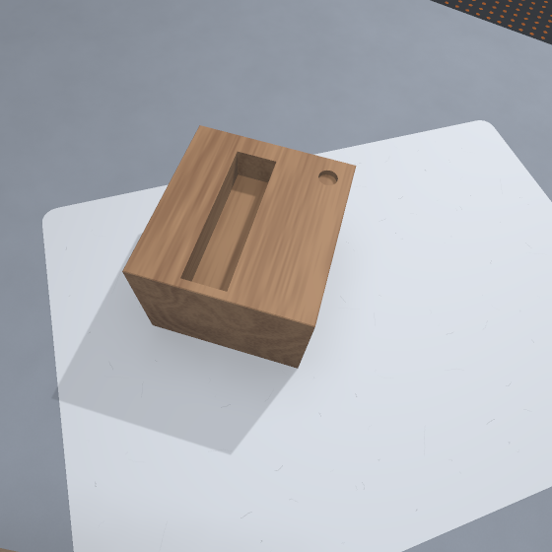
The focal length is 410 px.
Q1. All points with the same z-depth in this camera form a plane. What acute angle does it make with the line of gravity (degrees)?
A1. 62

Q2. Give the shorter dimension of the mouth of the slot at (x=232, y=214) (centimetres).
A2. 2.5

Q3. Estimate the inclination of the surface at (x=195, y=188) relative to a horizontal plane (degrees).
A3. 0

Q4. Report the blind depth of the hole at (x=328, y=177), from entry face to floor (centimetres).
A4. 0.4

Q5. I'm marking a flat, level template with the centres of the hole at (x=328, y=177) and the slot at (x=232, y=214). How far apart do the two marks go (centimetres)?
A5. 6.3

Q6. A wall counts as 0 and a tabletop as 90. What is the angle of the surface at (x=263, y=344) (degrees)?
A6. 0

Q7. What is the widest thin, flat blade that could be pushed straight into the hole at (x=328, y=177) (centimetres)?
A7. 1.2

